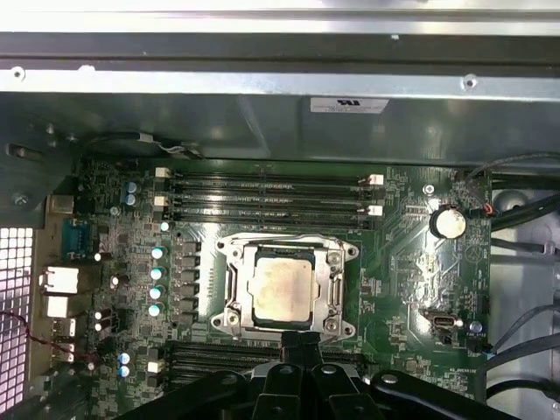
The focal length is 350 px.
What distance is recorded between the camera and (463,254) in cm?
24.2

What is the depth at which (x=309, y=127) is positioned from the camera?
0.567 feet

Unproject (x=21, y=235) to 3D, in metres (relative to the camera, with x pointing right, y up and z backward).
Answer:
(-0.162, -0.014, -0.216)

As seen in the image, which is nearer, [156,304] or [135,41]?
[135,41]

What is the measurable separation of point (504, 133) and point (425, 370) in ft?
0.548

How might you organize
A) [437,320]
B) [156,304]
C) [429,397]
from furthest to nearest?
[156,304], [437,320], [429,397]

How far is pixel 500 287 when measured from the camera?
251mm

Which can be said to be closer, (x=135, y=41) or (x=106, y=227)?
(x=135, y=41)

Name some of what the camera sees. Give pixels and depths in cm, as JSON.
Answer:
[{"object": "cpu", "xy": [282, 290], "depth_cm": 24.1}]

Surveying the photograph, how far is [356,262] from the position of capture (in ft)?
0.809

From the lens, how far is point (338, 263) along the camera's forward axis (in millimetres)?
241

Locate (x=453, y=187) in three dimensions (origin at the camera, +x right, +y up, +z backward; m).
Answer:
(0.124, 0.019, -0.244)

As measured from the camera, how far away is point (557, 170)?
23.9cm

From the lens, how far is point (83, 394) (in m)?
0.253

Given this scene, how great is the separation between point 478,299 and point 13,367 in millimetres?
307

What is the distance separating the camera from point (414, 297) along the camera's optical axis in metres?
0.243

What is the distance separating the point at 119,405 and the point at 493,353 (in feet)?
0.857

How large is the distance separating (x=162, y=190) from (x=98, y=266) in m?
0.077
